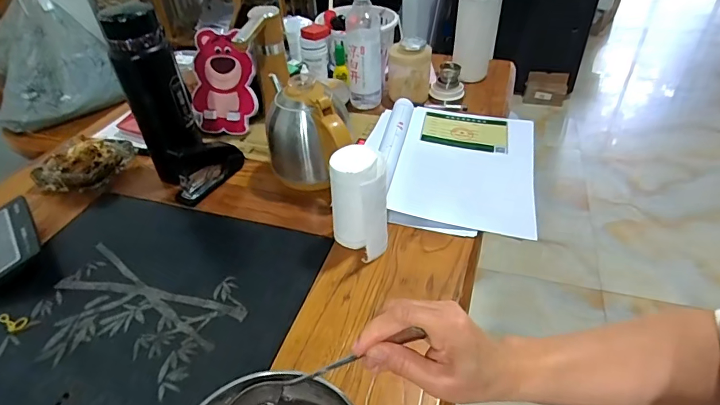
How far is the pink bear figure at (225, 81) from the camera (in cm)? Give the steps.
Edge pixels: (234, 28), (232, 135)
Real span ≈ 19.2 cm
Span in the image = sqrt((234 - 232)^2 + (135 - 28)^2) = 107 px
Focal length ≈ 440 px
Distance = focal length * real span / span in the image = 440 * 19.2 / 107 = 79.0 cm
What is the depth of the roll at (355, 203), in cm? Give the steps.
Edge pixels: (356, 143), (364, 261)
Real span ≈ 15.1 cm
Span in the image = sqrt((364 - 356)^2 + (261 - 143)^2) = 118 px
Distance = focal length * real span / span in the image = 440 * 15.1 / 118 = 56.3 cm
